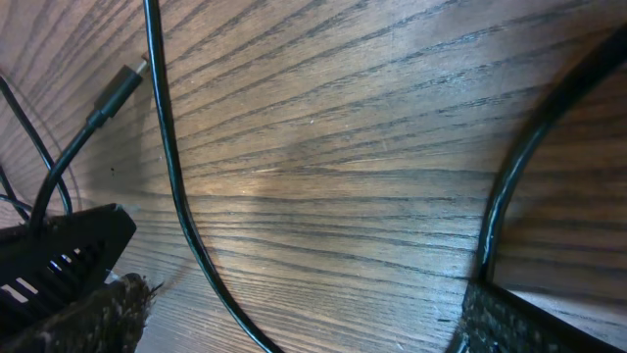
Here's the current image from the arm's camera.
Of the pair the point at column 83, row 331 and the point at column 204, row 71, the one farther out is the point at column 204, row 71.
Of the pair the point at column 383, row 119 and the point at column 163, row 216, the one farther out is the point at column 163, row 216.
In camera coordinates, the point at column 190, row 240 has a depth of 17.1 cm.
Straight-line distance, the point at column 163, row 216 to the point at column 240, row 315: 7.1 cm.
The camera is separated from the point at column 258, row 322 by 17.1 cm.
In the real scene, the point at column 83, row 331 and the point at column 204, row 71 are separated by 9.6 cm, point to point.
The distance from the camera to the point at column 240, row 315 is 17.6 cm.
